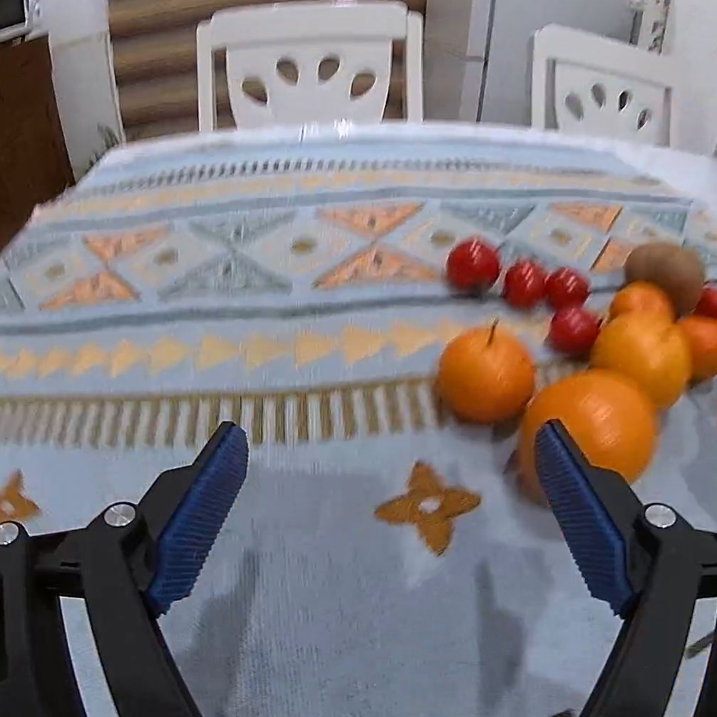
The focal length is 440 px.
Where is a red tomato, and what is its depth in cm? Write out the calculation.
Location: (472, 263)
Opposite edges: (446, 264), (500, 264)
Span in the image = 500 - 446 = 54 px
True span ≈ 3.3 cm
Depth = focal length × true span / span in the image = 440 × 3.3 / 54 = 26.9 cm
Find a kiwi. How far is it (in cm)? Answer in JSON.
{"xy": [670, 266], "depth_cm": 24.7}
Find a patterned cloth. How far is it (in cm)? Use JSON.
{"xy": [385, 614], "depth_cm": 13.3}
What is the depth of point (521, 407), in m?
0.190
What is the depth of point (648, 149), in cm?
61.7
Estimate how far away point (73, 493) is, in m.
0.150
